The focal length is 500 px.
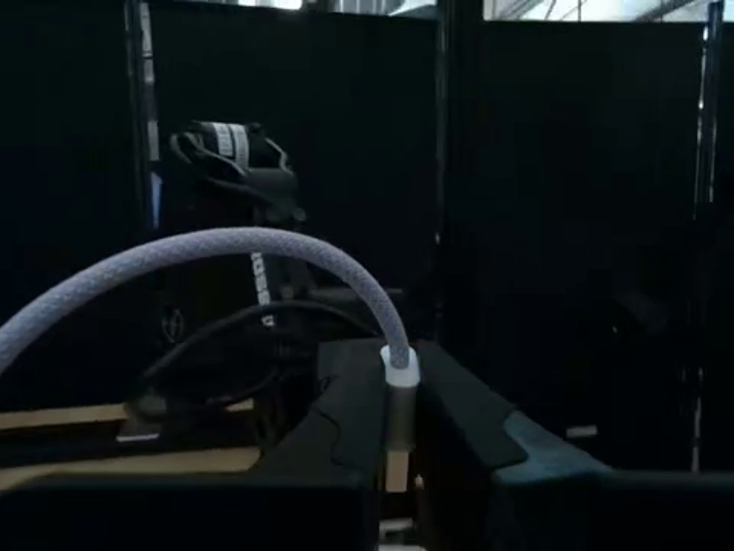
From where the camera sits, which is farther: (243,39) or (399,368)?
(243,39)

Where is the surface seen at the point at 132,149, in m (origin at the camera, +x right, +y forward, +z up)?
(-0.524, 1.081, 0.281)

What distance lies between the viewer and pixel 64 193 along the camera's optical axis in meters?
1.039

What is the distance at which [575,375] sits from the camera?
77.5cm

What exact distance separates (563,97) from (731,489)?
127.6 centimetres

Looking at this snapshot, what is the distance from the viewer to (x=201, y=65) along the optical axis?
1110mm

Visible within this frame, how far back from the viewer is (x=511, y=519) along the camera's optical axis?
0.168ft

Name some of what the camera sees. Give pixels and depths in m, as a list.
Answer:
- USB [401, 404]: 0.091 m
- white collar [399, 363]: 0.093 m

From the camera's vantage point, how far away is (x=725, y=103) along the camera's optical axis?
1367mm

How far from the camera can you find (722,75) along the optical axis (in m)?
1.361

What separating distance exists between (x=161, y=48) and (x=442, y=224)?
828mm

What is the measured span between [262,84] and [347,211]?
1.151ft

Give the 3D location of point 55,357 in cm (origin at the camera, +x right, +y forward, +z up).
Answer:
(-67.1, 103.1, -17.6)

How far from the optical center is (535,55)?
1.141m

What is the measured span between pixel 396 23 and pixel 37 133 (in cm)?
84.8

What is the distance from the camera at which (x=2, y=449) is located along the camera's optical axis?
1.882 ft

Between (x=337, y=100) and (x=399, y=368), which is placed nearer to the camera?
(x=399, y=368)

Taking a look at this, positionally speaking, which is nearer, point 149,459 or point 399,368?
point 399,368
